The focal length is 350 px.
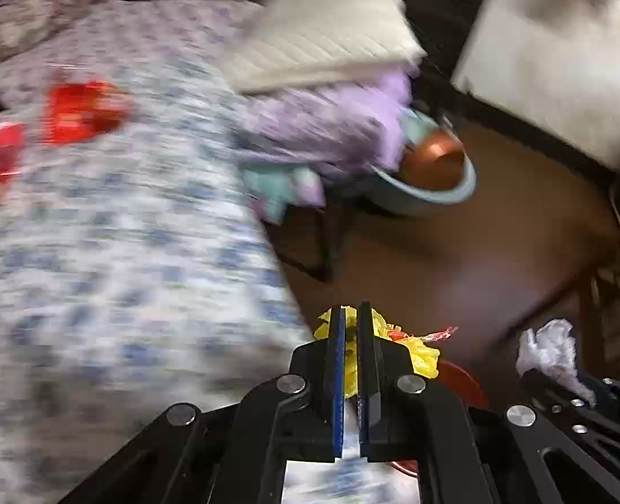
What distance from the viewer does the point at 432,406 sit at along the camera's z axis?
66 mm

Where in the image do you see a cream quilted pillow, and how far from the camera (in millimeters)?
(328,32), 482 millimeters

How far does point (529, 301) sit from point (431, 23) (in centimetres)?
93.7

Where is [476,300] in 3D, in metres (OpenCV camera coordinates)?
(0.436, 0.134, 0.848)

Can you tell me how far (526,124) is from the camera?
4.196 ft

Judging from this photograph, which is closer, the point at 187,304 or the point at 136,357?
the point at 136,357

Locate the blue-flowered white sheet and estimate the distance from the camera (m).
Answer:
(66, 272), 0.206 m

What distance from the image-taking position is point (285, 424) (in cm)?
6.9

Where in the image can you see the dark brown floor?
(494, 250)

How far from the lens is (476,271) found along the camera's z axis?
0.903 m

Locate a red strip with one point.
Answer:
(440, 334)

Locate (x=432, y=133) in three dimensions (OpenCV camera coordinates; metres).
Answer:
(0.309, -0.301, 0.819)

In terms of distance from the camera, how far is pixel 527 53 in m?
1.048

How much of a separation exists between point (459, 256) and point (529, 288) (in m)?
0.254

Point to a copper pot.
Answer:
[437,169]

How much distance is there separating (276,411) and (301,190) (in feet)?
1.695

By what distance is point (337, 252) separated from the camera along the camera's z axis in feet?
2.869

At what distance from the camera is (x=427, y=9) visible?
893 millimetres

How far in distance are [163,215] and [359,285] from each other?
639 millimetres

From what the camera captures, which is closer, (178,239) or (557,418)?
(557,418)

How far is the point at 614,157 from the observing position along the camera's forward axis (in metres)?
1.173

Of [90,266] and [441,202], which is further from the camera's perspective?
[441,202]
